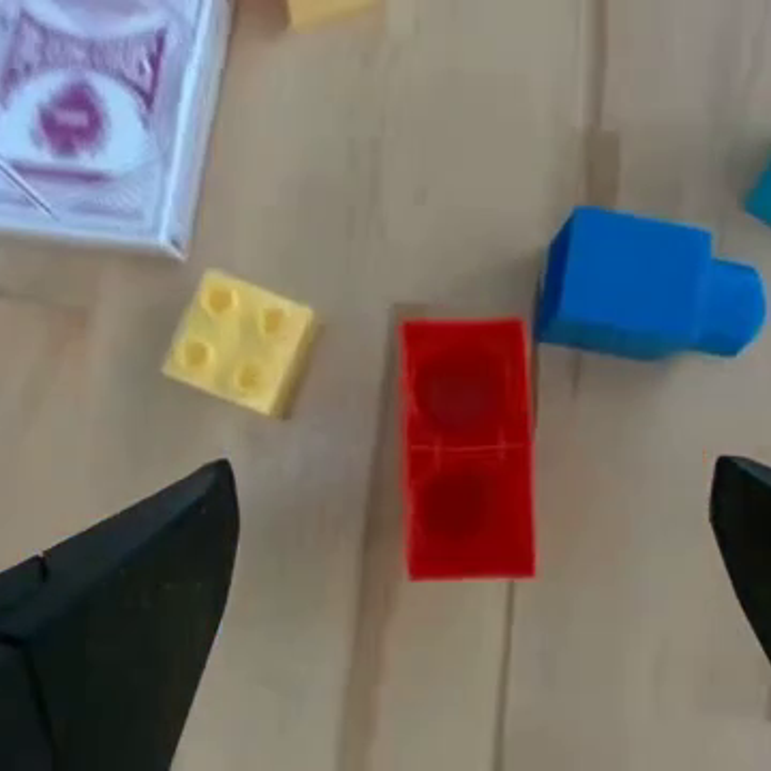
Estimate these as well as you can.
In the camera image, which way does the gripper travel when it goes straight from the blue block at 645,288 over to the red block at 465,448: right or left?
A. left B. right
A.
Is nudging the blue block at 645,288 to the left in the camera frame the way to close the gap between it and the gripper?
A. yes B. no
A.
Measuring in pixels up from the bottom edge of the photo, is the blue block at 645,288 at a lesser height than the red block at 465,448?
A. no B. yes
A.
